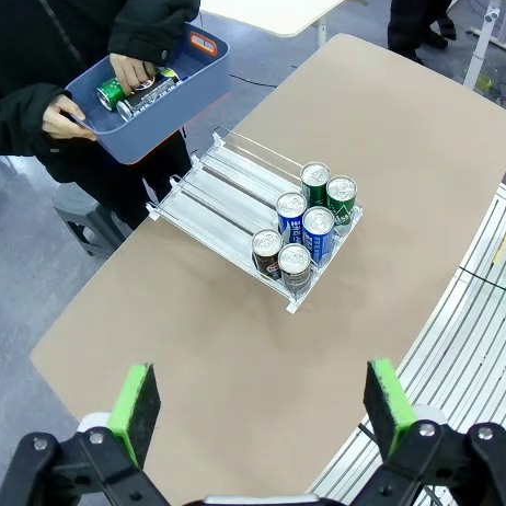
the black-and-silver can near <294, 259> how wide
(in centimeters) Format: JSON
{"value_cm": 4.7}

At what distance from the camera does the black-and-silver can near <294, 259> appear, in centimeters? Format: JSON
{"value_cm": 62.3}

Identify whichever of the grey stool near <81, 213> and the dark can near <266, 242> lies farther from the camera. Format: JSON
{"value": "grey stool"}

